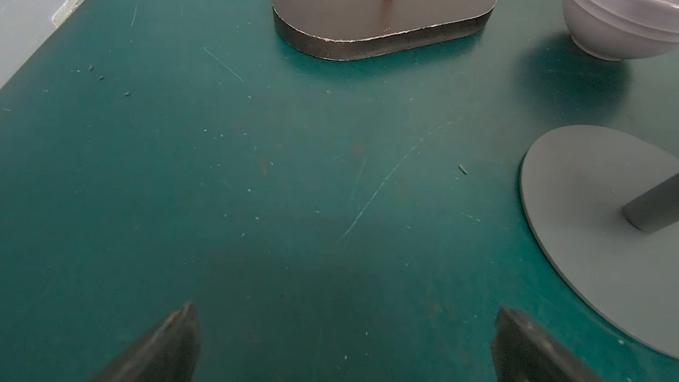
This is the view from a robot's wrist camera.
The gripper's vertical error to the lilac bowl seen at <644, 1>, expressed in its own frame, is 7.8 cm up.
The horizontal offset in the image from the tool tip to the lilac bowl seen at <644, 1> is 21.2 cm to the right.
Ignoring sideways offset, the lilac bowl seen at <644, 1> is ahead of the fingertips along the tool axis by 17.9 cm.
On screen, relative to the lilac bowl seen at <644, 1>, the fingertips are lower.
